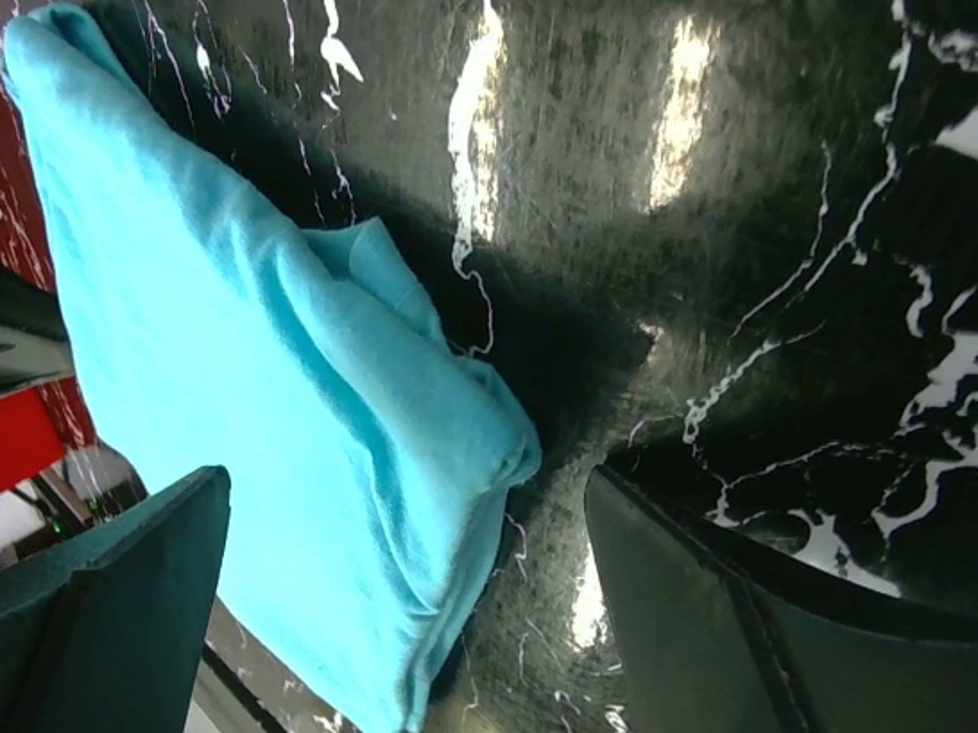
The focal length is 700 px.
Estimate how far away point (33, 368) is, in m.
0.328
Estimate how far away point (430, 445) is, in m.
0.140
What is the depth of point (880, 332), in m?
0.099
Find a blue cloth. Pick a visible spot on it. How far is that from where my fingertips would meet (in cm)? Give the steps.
Where the fingertips would meet: at (407, 477), depth ≈ 14.9 cm
Blue cloth: at (258, 346), depth ≈ 17.9 cm
Ahead = object depth - fingertip depth = 17.9 - 14.9 = 3.0 cm
Right of the fingertips ≈ -3.8 cm
Down from the fingertips ≈ -2.9 cm
Straight-line distance = √(ahead² + right² + down²) = √(3.0² + (-3.8)² + (-2.9)²) = 5.6 cm
